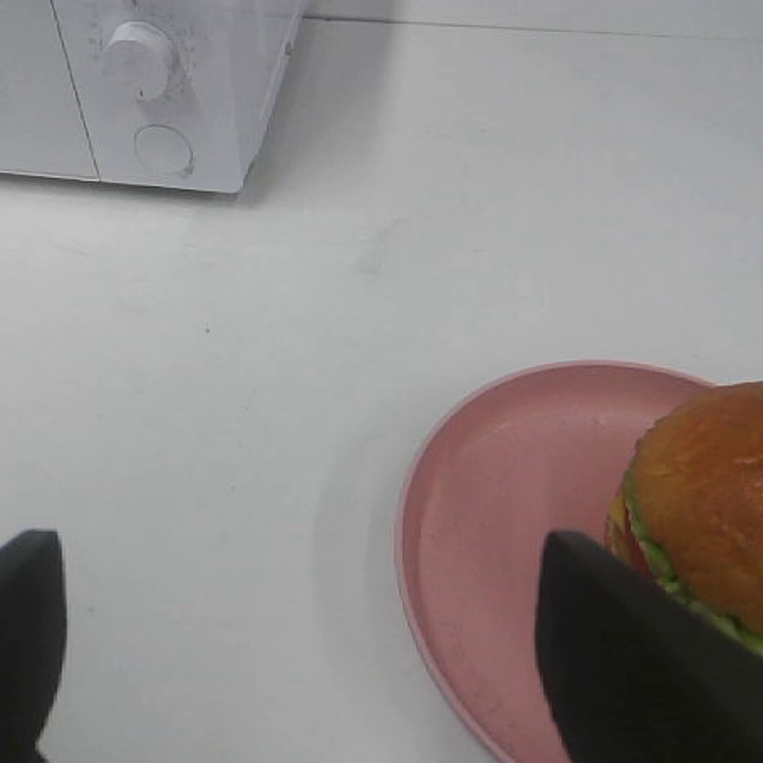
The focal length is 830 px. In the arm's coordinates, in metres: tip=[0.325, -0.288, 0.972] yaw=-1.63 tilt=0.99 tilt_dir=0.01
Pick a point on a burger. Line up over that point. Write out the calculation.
Burger: at (748, 505)
Where the gripper would land: below the picture
Error right in the picture ≈ 0.146 m
Error up in the picture ≈ 0.088 m
Picture right, in the arm's axes = (cos(yaw), sin(yaw)) = (cos(-1.63), sin(-1.63)) = (-0.059, -0.998)
Picture up, in the arm's axes = (-sin(yaw), cos(yaw)) = (0.998, -0.059)
Move = error right × picture right + error up × picture up = 0.146 × (-0.059, -0.998) + 0.088 × (0.998, -0.059) = (0.079, -0.151) m
New position = tip + move = (0.325, -0.288) + (0.079, -0.151) = (0.404, -0.439) m
Distance to move = √(0.079² + (-0.151)²) = 0.170 m
Lined up already (within 0.02 m)? 0.170 ≥ 0.02, so no
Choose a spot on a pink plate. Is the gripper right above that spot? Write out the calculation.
Pink plate: at (505, 487)
Where the gripper would land: below the picture
Error right in the picture ≈ 0.079 m
Error up in the picture ≈ 0.139 m
Picture right, in the arm's axes = (cos(yaw), sin(yaw)) = (cos(-1.63), sin(-1.63)) = (-0.059, -0.998)
Picture up, in the arm's axes = (-sin(yaw), cos(yaw)) = (0.998, -0.059)
Move = error right × picture right + error up × picture up = 0.079 × (-0.059, -0.998) + 0.139 × (0.998, -0.059) = (0.134, -0.087) m
New position = tip + move = (0.325, -0.288) + (0.134, -0.087) = (0.459, -0.375) m
Distance to move = √(0.134² + (-0.087)²) = 0.160 m
Lined up (within 0.02 m)? 0.160 ≥ 0.02, so no
